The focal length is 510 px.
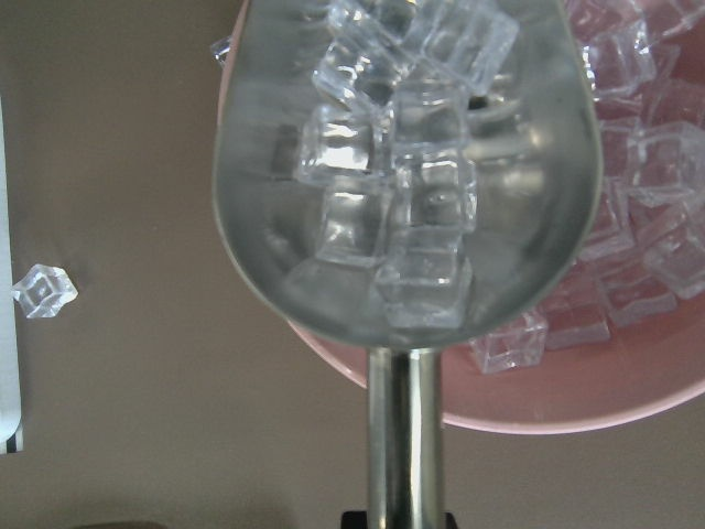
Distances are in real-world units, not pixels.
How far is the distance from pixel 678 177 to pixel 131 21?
308 mm

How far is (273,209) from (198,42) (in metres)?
0.227

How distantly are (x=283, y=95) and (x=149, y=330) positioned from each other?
20.3 cm

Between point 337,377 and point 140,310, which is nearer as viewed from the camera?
point 337,377

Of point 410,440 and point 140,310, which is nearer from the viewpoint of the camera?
point 410,440

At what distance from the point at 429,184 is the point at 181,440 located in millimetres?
226

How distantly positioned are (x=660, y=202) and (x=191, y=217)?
23.0cm

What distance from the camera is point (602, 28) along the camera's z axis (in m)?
0.202

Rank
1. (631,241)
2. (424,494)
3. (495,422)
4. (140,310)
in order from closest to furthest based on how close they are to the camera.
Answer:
(424,494) → (495,422) → (631,241) → (140,310)

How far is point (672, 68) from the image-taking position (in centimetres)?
19.5

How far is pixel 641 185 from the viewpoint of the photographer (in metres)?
0.188

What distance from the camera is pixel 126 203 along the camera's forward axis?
0.301 meters

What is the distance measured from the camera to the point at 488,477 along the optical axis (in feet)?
0.797

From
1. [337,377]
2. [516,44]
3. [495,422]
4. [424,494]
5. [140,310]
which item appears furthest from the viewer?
[140,310]

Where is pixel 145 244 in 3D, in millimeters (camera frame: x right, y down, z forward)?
(-121, -11, 295)

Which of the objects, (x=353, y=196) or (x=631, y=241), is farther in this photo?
(x=631, y=241)

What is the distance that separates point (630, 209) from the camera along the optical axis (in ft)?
0.623

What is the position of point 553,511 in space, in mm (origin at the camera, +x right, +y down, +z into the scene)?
(92, 115, 235)

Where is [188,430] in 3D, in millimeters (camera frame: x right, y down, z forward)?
(-90, 91, 278)

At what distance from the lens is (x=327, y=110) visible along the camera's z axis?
129 mm

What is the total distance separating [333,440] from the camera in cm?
26.1

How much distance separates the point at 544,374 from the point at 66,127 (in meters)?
0.306

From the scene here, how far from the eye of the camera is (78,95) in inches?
12.43
